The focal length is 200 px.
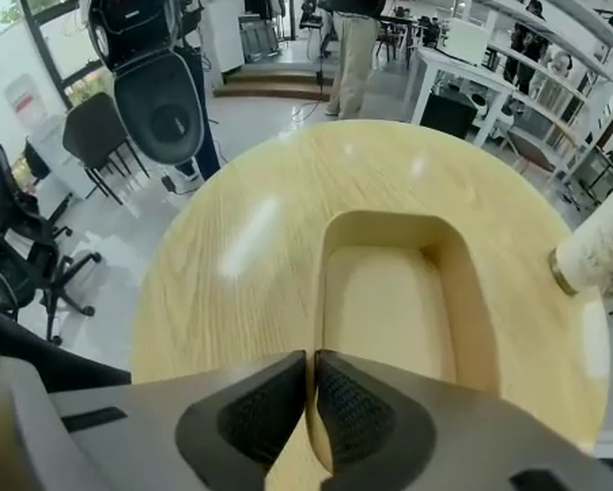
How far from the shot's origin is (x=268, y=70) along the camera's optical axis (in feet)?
7.77

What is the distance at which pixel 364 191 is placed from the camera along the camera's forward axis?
0.20 meters

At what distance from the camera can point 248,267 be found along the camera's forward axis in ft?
0.53

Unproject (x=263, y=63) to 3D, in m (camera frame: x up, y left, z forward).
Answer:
(2.827, 0.698, 2.552)

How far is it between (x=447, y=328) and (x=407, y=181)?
6.19 inches

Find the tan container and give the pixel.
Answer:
[393,289]

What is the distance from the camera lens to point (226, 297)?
148 millimetres

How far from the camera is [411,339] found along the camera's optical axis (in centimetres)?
13.9

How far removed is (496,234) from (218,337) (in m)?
0.28

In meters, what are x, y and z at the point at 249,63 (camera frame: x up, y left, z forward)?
(2.910, 0.935, 2.602)

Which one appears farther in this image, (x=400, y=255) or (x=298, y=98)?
(x=298, y=98)

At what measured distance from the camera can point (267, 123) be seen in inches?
73.91

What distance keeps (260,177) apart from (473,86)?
111.56 inches

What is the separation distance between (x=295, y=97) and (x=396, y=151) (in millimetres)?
2619

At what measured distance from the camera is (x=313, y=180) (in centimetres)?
21.3

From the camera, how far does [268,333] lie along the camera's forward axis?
0.14 m

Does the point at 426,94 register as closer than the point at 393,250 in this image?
No

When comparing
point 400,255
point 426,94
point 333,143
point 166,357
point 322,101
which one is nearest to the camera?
point 166,357
